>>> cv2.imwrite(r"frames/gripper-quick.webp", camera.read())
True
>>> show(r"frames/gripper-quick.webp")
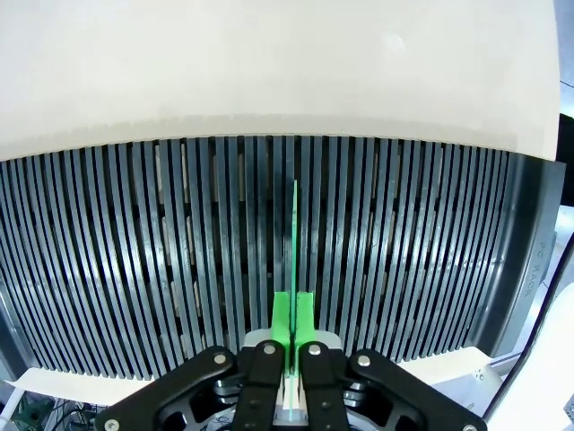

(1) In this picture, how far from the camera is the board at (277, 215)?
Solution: 18.7 centimeters
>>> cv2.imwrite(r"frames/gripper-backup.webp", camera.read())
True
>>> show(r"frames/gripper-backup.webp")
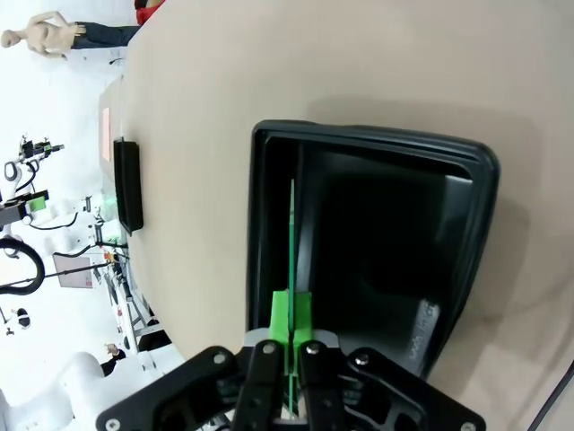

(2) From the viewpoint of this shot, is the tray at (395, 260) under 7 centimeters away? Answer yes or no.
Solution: no
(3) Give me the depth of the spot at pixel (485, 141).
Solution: 11.4 centimeters
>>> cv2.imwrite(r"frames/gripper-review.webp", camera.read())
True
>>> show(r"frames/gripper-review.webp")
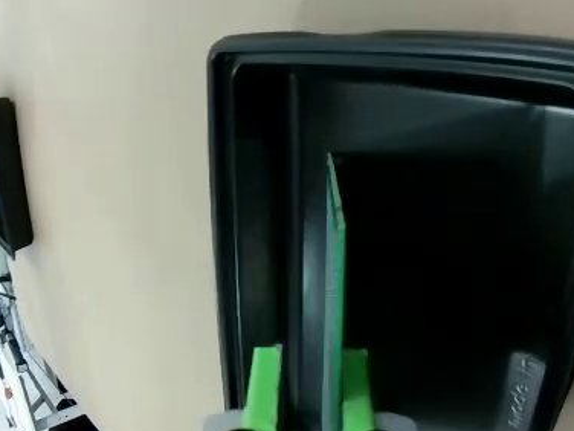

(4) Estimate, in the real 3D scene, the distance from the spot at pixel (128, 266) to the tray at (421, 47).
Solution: 29.2 centimeters
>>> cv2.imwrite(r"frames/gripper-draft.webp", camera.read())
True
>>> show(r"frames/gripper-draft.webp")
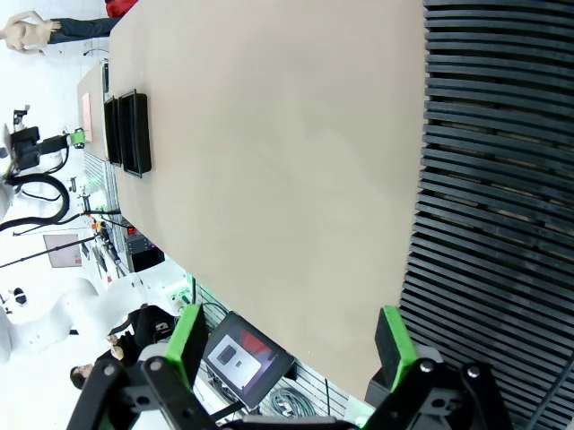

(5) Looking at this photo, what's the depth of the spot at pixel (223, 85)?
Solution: 38.4 centimeters
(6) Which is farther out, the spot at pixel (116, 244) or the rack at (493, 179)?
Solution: the spot at pixel (116, 244)
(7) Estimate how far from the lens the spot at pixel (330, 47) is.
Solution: 25.5 centimeters
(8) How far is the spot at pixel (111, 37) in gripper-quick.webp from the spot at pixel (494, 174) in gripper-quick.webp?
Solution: 27.7 centimeters
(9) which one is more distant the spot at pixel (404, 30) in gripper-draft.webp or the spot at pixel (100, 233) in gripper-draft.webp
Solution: the spot at pixel (100, 233) in gripper-draft.webp
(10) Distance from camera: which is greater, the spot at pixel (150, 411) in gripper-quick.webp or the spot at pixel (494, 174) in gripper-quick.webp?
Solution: the spot at pixel (494, 174) in gripper-quick.webp
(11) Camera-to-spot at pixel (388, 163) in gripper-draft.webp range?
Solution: 24.8 centimeters
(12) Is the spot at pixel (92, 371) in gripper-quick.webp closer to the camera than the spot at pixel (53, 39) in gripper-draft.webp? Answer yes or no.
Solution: yes
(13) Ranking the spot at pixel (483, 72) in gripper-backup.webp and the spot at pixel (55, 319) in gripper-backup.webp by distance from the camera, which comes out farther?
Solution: the spot at pixel (55, 319) in gripper-backup.webp
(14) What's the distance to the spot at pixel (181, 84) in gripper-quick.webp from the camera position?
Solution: 17.6 centimeters
